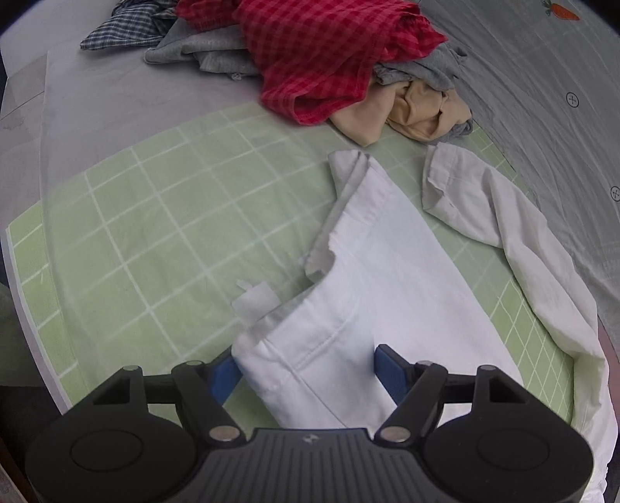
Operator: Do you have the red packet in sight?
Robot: no
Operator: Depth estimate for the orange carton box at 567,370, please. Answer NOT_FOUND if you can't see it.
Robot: NOT_FOUND
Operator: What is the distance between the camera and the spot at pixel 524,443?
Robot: 46 mm
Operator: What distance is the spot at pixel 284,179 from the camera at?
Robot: 231 mm
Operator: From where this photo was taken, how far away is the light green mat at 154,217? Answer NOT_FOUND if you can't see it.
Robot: 184 mm
